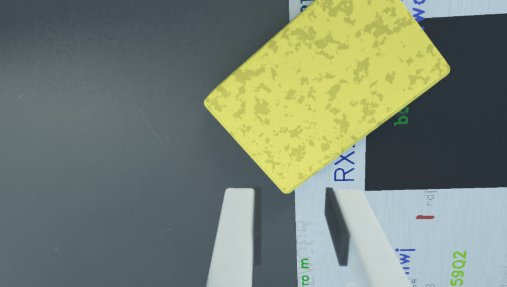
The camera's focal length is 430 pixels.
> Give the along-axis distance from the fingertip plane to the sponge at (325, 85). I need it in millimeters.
Counting only the direction the gripper points, the sponge at (325, 85) is ahead of the jaw tips by 57 mm.
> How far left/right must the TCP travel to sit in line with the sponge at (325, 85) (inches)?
To be in line with the sponge at (325, 85), the fingertips should slide 0.7 in to the right.
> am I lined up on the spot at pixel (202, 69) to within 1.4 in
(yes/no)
no
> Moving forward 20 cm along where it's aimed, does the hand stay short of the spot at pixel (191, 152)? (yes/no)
no
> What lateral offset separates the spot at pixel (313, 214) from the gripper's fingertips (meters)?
With respect to the gripper tips, the lateral displacement of the spot at pixel (313, 214) is 0.018 m to the right.
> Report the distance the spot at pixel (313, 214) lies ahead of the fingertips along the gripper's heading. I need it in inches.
Depth-wise, along the approach, the spot at pixel (313, 214) lies in front of the fingers by 3.3 in.
